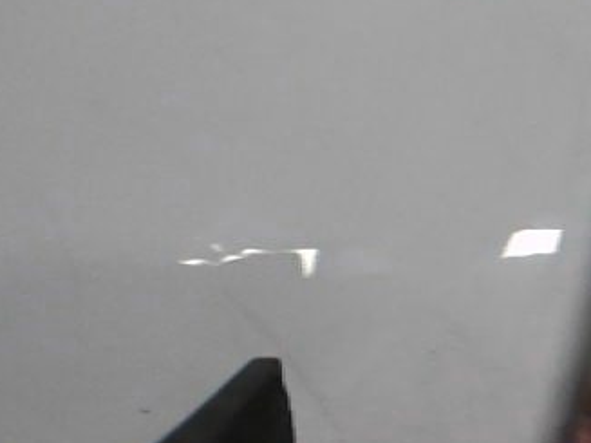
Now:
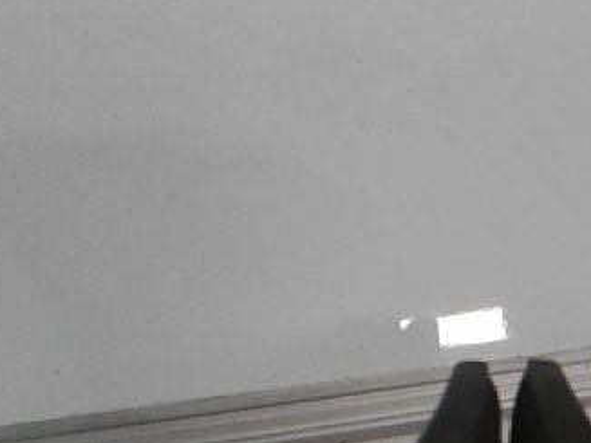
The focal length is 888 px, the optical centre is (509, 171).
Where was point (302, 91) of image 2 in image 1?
out of view
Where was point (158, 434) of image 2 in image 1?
out of view
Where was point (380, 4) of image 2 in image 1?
out of view
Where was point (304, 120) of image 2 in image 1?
out of view
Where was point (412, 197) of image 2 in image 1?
out of view
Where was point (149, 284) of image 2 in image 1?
out of view
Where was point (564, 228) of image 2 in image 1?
out of view
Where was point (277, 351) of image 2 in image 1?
out of view
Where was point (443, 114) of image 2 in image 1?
out of view
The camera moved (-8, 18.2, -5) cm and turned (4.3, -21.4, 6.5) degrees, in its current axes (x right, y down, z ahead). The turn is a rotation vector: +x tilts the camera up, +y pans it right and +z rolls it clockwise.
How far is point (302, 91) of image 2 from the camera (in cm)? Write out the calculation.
Match in image 1: out of view, so can't triangulate
Estimated depth ≈ 16.3 cm
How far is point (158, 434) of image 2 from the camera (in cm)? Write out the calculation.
Match in image 1: out of view, so can't triangulate
Estimated depth ≈ 15.1 cm
